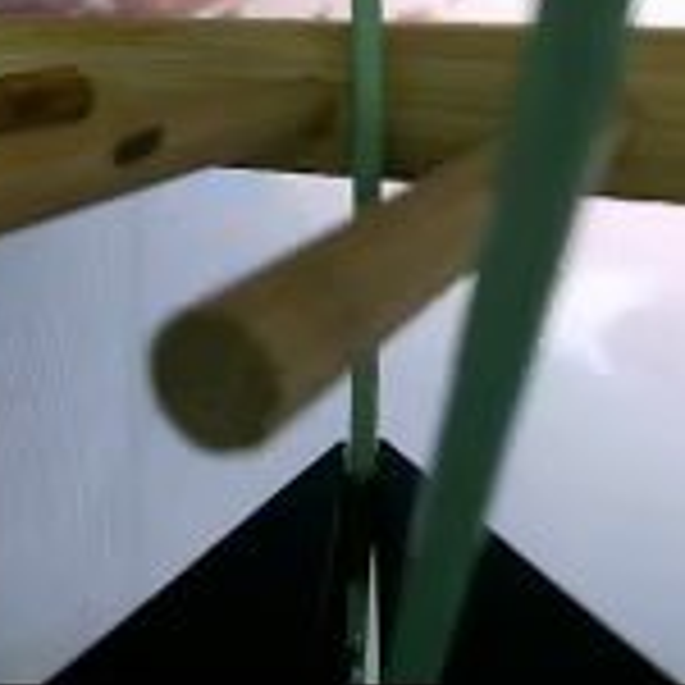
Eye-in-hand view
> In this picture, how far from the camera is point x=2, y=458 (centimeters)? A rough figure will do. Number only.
30
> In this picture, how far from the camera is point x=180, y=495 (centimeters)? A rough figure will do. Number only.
28
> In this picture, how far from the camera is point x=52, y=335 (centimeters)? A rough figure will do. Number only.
28
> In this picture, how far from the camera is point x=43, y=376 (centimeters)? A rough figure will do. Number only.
29
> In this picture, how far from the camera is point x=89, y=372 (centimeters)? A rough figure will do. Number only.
28
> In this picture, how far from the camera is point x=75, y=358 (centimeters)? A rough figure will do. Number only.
28
